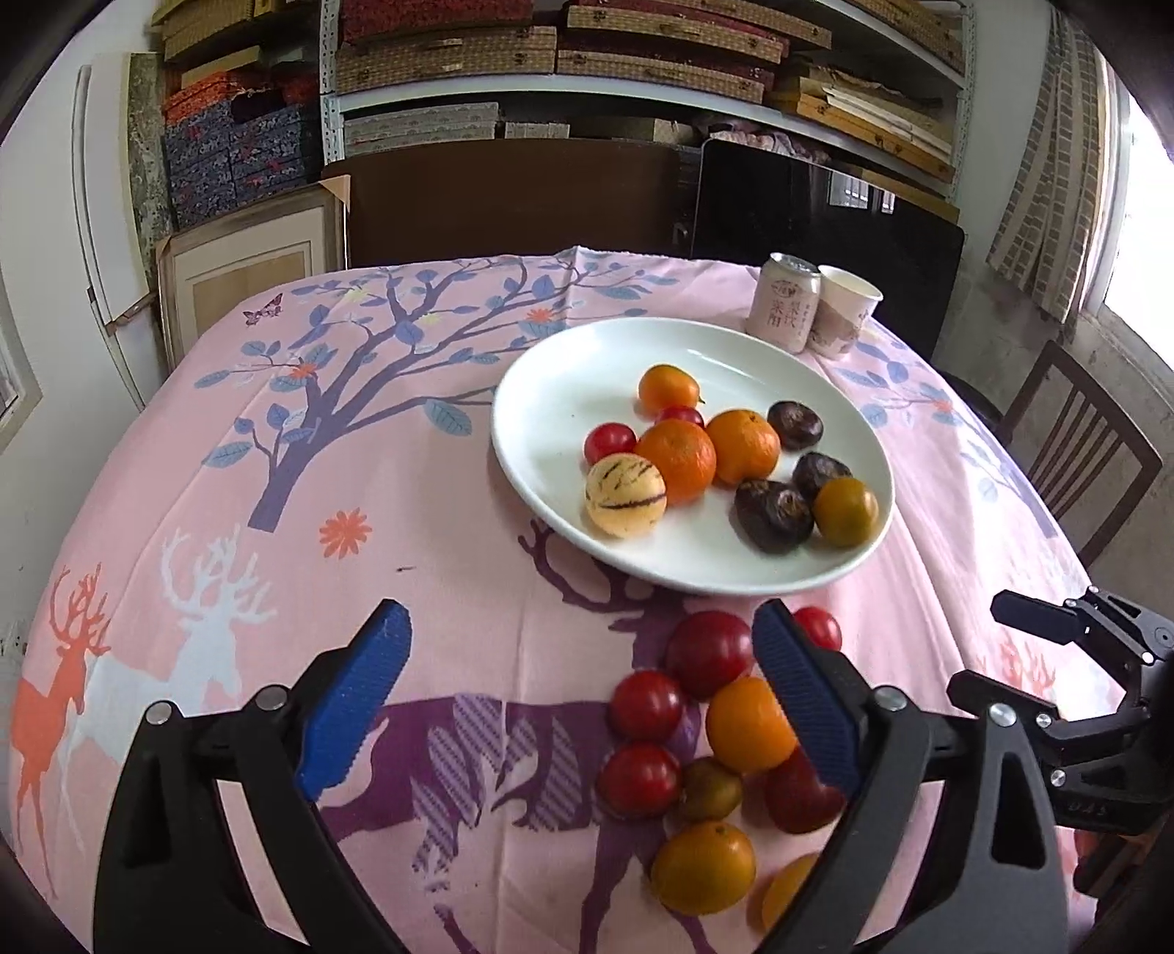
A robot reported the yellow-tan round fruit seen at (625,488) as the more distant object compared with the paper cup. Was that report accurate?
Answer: No
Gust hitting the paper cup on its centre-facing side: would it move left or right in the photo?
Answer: Right
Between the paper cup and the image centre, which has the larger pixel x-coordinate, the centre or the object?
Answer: The object
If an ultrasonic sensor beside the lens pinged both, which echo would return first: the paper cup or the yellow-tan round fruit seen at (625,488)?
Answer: The yellow-tan round fruit
